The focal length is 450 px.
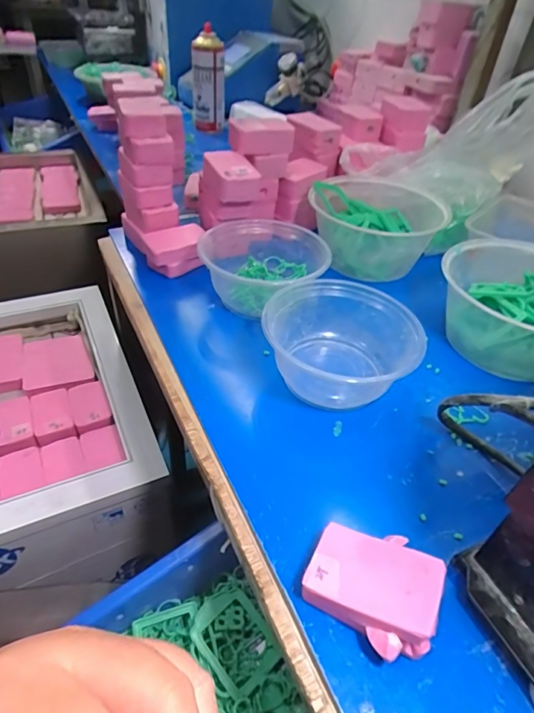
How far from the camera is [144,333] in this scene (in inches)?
17.68

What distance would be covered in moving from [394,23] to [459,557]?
1162mm

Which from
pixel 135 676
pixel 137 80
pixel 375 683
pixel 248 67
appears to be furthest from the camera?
pixel 248 67

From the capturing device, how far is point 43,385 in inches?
24.22

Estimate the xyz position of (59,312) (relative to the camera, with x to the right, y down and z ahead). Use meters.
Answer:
(-0.329, -0.069, 0.717)

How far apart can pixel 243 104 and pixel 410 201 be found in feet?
2.01

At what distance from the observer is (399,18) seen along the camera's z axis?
1.02 meters

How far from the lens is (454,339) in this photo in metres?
0.46

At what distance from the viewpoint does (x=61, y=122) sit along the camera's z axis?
126.7 cm

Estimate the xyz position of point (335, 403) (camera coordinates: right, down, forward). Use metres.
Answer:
(0.058, 0.041, 0.388)

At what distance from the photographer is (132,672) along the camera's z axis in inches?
5.27

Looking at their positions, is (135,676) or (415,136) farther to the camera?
(415,136)

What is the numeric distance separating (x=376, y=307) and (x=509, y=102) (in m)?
0.38

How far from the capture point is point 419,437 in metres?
0.37

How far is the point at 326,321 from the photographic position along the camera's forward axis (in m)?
0.44

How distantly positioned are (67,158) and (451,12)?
82.1 cm

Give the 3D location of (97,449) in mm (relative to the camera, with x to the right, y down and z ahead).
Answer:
(-217, 119, 579)

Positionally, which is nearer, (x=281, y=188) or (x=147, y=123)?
(x=147, y=123)

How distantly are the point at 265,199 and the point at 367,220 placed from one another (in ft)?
0.42

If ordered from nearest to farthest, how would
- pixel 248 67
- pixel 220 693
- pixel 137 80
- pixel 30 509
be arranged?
1. pixel 220 693
2. pixel 30 509
3. pixel 137 80
4. pixel 248 67

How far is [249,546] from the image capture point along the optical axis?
29.7 centimetres

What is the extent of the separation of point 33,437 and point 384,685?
0.47 metres

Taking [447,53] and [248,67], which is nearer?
[447,53]
